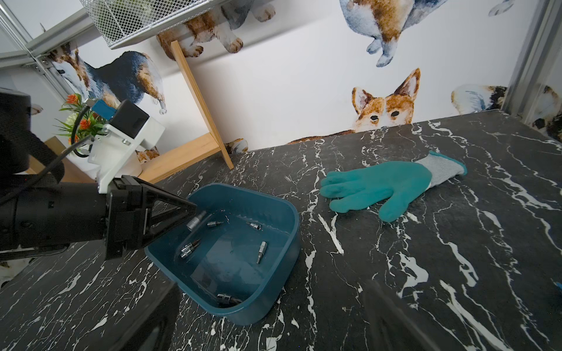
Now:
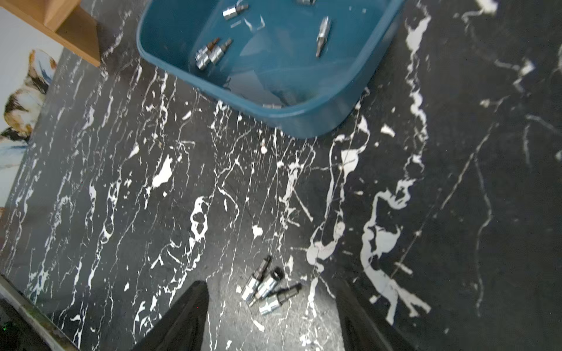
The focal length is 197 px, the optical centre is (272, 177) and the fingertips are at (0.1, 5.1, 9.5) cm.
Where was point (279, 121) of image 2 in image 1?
[223, 315]
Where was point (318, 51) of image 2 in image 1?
[258, 260]
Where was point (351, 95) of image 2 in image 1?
[271, 295]
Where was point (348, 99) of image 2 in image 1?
[270, 298]
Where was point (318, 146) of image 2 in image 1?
[252, 332]
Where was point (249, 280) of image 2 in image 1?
out of view
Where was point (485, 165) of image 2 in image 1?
out of view
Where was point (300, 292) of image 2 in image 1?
out of view
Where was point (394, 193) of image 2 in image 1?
out of view
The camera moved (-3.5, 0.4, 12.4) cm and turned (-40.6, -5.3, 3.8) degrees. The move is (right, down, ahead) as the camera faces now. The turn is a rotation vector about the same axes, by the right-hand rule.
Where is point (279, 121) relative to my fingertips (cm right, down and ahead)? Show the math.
Same point in image 1: (223, 315)
Lens distortion: small, but non-square pixels can throw off triangulation
Depth ≈ 13.0 cm
Right of the camera ≈ 0.4 cm
Down from the camera ≈ -3.5 cm
From the fingertips = (right, down, depth) - fingertips = (0.4, -3.5, 13.0) - (0.1, 5.1, 9.5) = (0.3, -8.6, 3.5) cm
Between the fingers? no
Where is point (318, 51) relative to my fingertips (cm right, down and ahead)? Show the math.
Same point in image 1: (258, 260)
Lens distortion: small, but non-square pixels can throw off triangulation
Depth ≈ 18.8 cm
Right of the camera ≈ 4.4 cm
Down from the camera ≈ -11.3 cm
From the fingertips = (right, down, depth) - fingertips = (4.4, -11.3, 18.8) - (0.1, 5.1, 9.5) = (4.3, -16.4, 9.3) cm
Between the fingers? no
